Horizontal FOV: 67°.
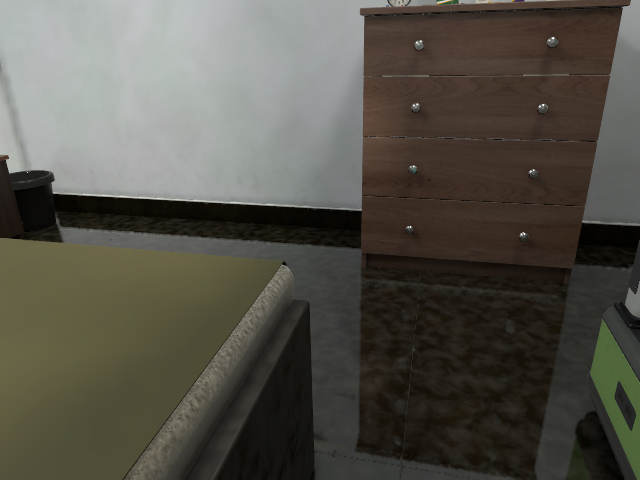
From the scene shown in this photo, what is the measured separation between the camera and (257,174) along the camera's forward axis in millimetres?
2394

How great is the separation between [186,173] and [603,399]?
6.739 feet

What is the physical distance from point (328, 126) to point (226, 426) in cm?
180.4

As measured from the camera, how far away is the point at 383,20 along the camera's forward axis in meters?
1.593

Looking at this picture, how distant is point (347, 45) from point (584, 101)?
38.77 inches

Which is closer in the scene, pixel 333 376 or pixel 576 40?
pixel 333 376

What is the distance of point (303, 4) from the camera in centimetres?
206.0

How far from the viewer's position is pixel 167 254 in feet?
3.138

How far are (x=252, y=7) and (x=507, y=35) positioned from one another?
1.126 meters

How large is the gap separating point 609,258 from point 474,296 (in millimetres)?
715

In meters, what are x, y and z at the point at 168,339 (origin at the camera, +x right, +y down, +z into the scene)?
(-0.212, 0.139, 0.677)

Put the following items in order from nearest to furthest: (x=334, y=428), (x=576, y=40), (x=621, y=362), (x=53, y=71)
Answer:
(x=621, y=362) < (x=334, y=428) < (x=576, y=40) < (x=53, y=71)

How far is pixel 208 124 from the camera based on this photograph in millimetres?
2358

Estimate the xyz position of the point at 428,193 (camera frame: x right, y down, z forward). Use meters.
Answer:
(0.397, -0.170, 1.768)

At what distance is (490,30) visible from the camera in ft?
5.027

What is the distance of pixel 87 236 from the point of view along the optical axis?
2350 mm

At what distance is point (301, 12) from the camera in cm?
207.3

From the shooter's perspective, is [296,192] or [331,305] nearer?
[331,305]

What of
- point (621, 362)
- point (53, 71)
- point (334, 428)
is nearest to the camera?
point (621, 362)

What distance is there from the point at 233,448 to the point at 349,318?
3.427 feet

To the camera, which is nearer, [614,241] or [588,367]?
[588,367]

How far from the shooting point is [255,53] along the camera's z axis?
2.182 metres

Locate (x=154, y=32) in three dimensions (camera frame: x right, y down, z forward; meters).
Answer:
(-0.772, -0.968, 2.254)
